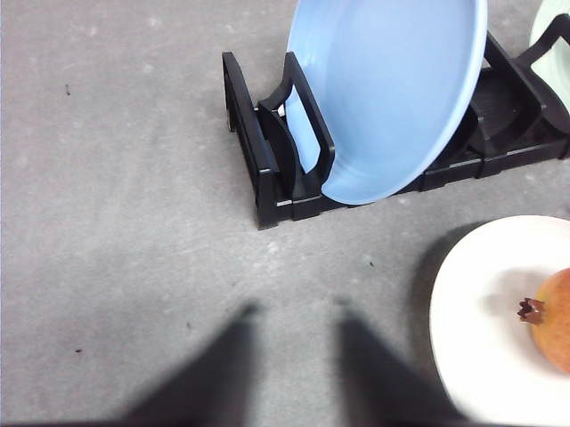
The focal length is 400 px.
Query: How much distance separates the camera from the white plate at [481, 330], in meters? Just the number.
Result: 0.304
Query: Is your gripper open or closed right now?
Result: Open, with a gap between the fingers
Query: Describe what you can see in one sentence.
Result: A black rack holding a light blue plate stands on a grey surface, with a reddish-orange pomegranate on a white plate nearby and the blurry dark tips of the gripper at the bottom.
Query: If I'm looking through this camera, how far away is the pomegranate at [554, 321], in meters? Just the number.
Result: 0.274
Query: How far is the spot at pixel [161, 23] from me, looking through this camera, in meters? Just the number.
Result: 0.458
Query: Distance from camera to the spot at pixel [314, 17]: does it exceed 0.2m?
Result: Yes.
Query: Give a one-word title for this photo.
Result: Tableware
